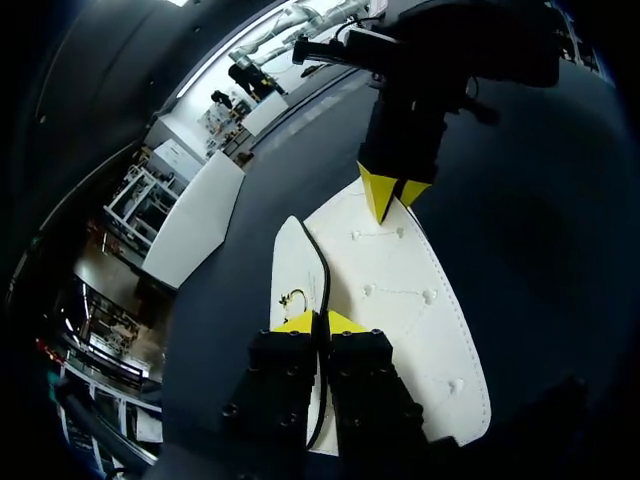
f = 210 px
Can you see whether the point at (474,336) or the point at (234,115) is farther from the camera? Answer: point at (234,115)
Can you see whether the point at (467,278) or the point at (337,154) is farther from the camera? Answer: point at (337,154)
Can you see whether the point at (455,262) or the point at (268,298) is farther from the camera? Answer: point at (268,298)
The point at (172,85) is how far from the camera (centimetres)? Digits only. Answer: 297.4
I need the actual distance from the point at (455,262) to the point at (268,298), not the on-screen one. [centimetres] Digits only. Answer: 22.0
If you stretched a string from the point at (337,154) straight to the point at (467,278), how long would it be (centimetres)? Digits only. Answer: 31.5
